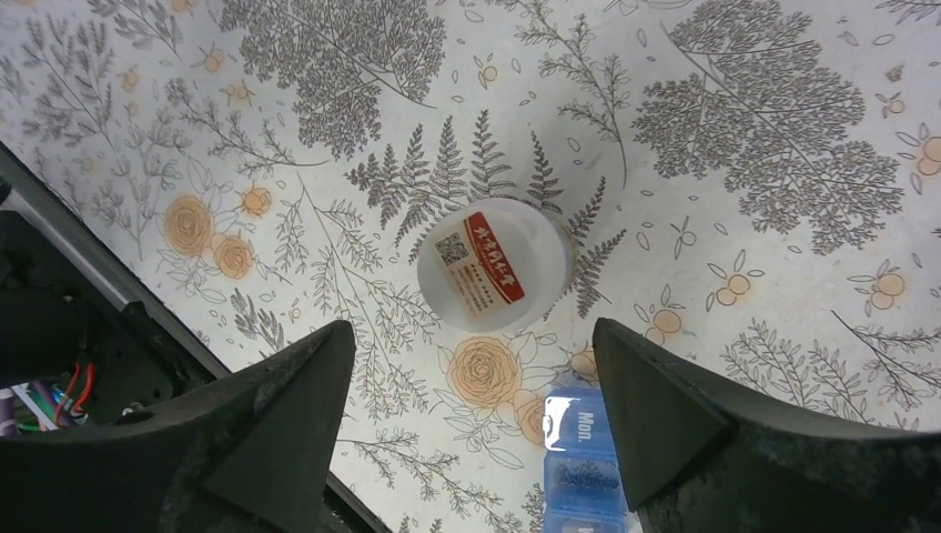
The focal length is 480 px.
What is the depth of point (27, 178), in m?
0.347
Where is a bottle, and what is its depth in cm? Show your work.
Location: (498, 250)
Opposite edges: (496, 199), (496, 330)
Apparent span = 330 - 199 = 131 px
True span ≈ 4.2 cm
Depth = focal length × true span / apparent span = 480 × 4.2 / 131 = 15.4 cm
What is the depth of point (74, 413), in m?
0.339
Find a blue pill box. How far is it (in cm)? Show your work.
Location: (576, 426)
Opposite edges: (579, 388), (579, 451)
Apparent span = 451 - 388 = 63 px
True span ≈ 3.0 cm
Depth = focal length × true span / apparent span = 480 × 3.0 / 63 = 22.9 cm
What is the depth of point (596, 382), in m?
0.247
